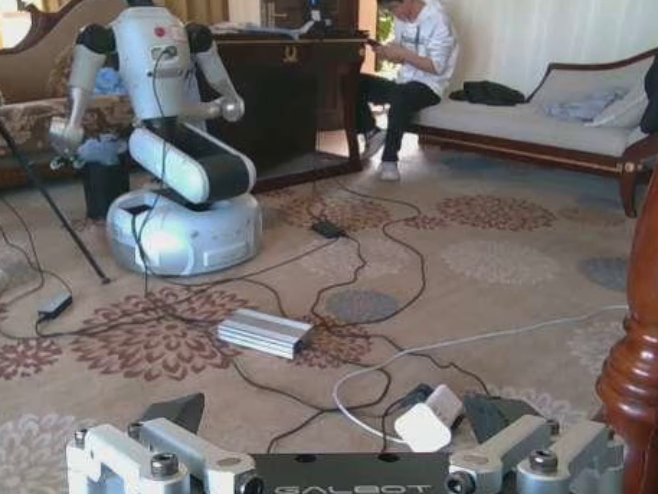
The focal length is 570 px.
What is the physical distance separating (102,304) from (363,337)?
866mm

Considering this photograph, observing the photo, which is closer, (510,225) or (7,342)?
(7,342)

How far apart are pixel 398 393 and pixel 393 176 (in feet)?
7.228

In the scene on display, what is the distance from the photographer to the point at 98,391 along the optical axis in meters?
1.400

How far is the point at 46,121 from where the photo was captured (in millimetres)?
2915

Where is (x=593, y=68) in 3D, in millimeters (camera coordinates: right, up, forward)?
(1566, 1054, 3462)

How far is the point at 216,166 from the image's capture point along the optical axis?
6.368ft

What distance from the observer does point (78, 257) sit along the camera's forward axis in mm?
2211

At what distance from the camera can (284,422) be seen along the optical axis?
1.313 metres

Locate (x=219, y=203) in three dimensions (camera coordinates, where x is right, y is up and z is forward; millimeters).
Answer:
(-409, 160, 2116)

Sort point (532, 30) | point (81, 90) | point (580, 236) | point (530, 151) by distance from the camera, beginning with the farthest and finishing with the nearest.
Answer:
point (532, 30), point (530, 151), point (580, 236), point (81, 90)

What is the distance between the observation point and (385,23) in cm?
489.0

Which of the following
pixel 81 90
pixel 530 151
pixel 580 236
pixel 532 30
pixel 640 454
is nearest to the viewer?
pixel 640 454

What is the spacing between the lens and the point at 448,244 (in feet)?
8.006

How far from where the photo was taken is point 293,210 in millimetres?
2818

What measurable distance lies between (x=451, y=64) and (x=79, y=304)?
266.3 centimetres

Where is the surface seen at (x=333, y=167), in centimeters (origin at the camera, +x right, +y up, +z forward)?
(2.4, 47.3, 344.9)

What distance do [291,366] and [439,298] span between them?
65.7cm

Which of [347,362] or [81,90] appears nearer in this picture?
[347,362]

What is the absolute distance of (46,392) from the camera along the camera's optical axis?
4.541 feet

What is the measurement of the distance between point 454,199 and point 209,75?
1.447 metres

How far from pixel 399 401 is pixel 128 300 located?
993 mm

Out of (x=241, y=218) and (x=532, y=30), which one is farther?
(x=532, y=30)
